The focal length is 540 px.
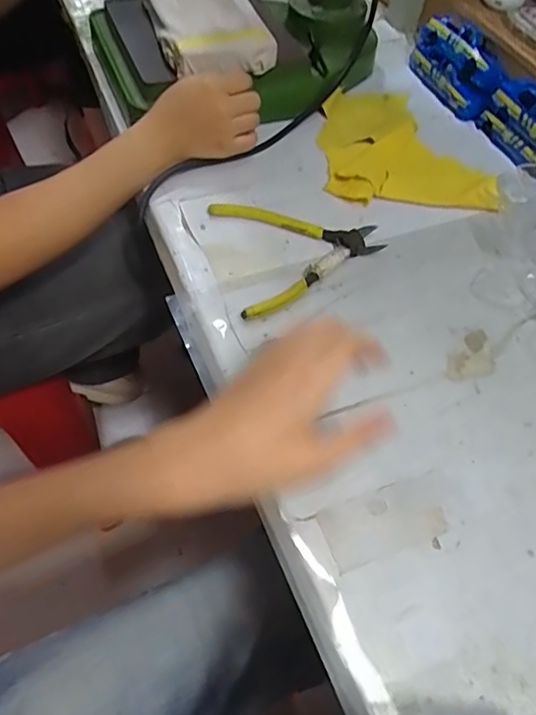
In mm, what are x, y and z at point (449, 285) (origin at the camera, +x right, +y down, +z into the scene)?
(154, -61, 463)

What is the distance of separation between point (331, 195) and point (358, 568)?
0.342 meters

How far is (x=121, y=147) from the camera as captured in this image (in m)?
0.487

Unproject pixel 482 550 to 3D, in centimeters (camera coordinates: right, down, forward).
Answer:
(13.2, 11.8, 33.4)

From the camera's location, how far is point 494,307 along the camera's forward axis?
1.497 ft

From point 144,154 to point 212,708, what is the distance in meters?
0.489

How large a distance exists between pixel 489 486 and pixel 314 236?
251mm

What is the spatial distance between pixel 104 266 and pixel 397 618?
454 mm

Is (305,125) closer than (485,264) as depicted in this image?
No

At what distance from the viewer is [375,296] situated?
447 mm

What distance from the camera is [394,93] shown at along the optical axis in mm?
638

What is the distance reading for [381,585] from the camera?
32.0 centimetres

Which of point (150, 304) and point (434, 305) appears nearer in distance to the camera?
point (434, 305)

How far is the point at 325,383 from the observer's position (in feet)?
0.949

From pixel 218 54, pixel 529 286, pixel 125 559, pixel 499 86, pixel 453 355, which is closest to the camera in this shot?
pixel 453 355

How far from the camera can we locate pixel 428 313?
17.44 inches

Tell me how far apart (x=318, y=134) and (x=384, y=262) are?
0.646 ft

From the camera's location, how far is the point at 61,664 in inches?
17.36

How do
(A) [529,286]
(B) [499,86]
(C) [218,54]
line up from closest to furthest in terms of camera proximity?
(A) [529,286], (C) [218,54], (B) [499,86]

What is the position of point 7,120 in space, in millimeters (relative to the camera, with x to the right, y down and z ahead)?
(-891, -813, 1863)

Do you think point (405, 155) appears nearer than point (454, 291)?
No

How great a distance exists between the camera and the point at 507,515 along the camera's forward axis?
34.9cm

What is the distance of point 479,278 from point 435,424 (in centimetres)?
15.9
